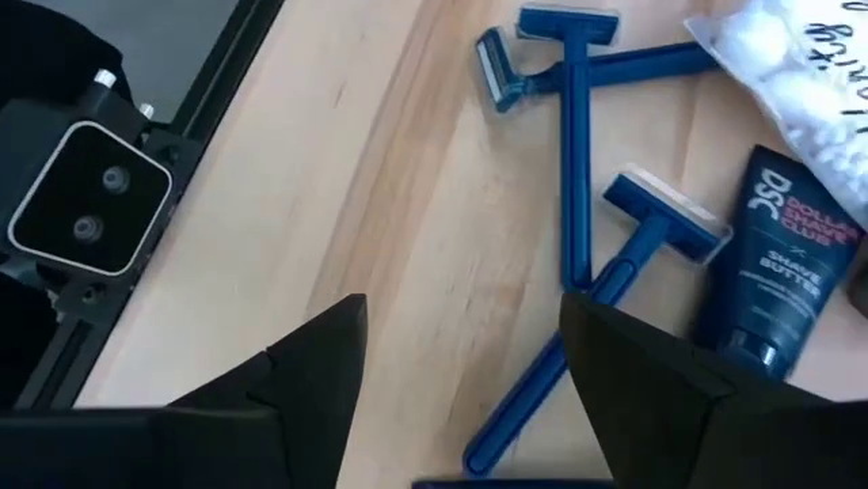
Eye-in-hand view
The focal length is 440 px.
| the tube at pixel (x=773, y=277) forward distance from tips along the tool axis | 2.8 centimeters |
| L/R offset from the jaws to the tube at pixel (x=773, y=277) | 9.6 centimeters right |
